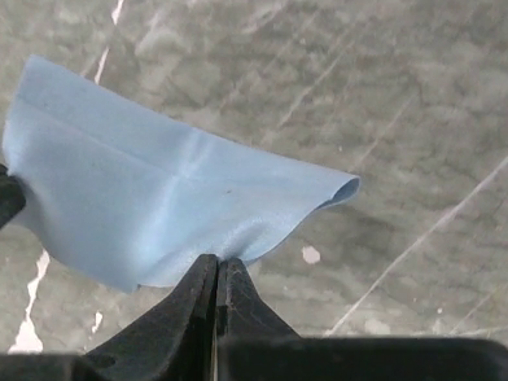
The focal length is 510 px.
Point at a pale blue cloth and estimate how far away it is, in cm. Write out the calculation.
Location: (134, 191)
Edges: (3, 144), (273, 246)
Apparent size = sqrt((273 - 3)^2 + (246 - 144)^2) = 289 px
Physical size ≈ 9.6 cm
Depth = focal length * physical size / apparent size = 510 * 9.6 / 289 = 16.9 cm
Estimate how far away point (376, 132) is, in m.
0.20
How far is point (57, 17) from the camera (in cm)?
23.2
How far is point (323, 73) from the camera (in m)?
0.21
